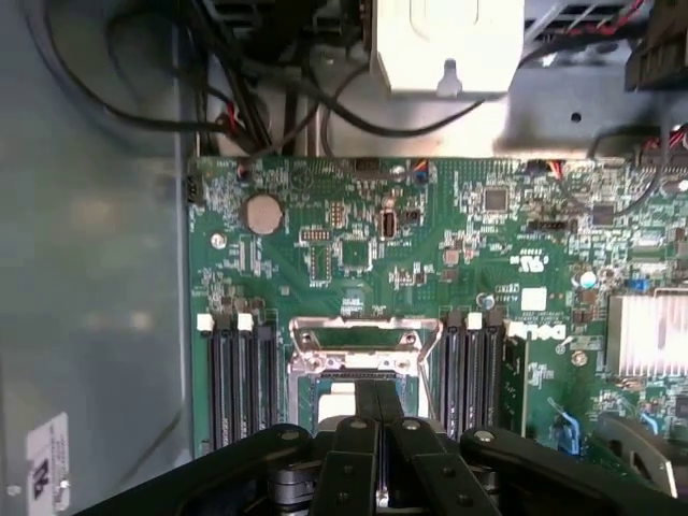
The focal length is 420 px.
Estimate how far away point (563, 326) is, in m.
0.230
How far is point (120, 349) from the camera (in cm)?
16.3
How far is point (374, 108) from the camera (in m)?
0.233
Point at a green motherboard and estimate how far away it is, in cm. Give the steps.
Pixel: (412, 246)
Endpoints: (190, 307), (607, 311)
Apparent span = sqrt((607 - 190)**2 + (311 - 307)**2) = 417 px
True span ~ 22.8 cm
Distance from the camera = focal length * true span / apparent span = 420 * 22.8 / 417 = 23.0 cm
